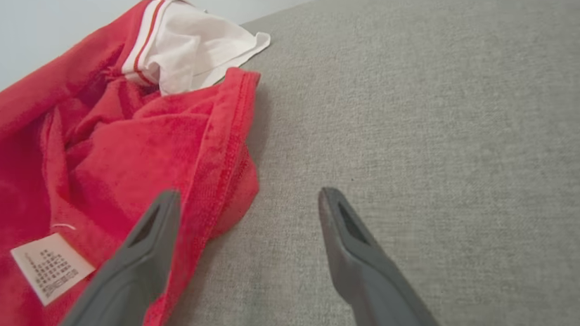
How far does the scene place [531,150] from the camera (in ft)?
0.482

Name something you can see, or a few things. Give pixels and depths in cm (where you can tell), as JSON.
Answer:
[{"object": "red hem", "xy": [227, 150], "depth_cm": 17.7}, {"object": "white label", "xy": [51, 268]}]

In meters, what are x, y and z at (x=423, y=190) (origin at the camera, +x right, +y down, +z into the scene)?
(0.057, 0.012, 0.151)

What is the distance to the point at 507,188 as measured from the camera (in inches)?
5.46

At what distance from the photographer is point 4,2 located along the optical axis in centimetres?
64.0

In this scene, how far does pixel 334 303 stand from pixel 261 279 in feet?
0.117

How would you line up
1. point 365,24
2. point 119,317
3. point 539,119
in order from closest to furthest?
point 119,317
point 539,119
point 365,24

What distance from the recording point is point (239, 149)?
0.594 feet

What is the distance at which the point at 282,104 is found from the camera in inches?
9.25

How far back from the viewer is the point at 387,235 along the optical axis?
0.142 metres

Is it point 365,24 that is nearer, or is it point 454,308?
point 454,308

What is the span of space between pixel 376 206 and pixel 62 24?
2.452 feet

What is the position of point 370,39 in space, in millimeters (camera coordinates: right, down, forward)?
(56, -87, 256)

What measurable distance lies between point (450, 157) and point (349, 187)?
1.78 inches

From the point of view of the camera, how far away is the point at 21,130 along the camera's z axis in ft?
0.715

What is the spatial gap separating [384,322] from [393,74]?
0.172m

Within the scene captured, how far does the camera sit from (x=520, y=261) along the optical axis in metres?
0.118

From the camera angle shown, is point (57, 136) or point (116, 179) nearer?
point (116, 179)
